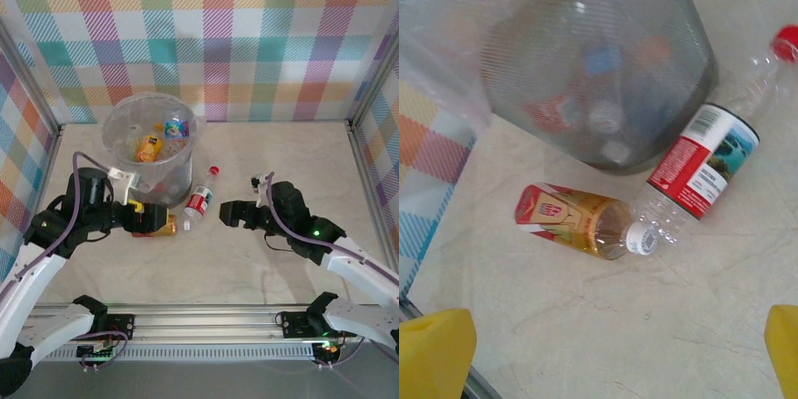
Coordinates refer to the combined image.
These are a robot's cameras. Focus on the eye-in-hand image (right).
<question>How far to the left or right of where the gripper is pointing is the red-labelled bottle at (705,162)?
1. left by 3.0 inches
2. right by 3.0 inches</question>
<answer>2</answer>
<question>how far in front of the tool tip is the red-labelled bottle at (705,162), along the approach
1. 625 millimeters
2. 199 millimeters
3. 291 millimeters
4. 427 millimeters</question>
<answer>2</answer>
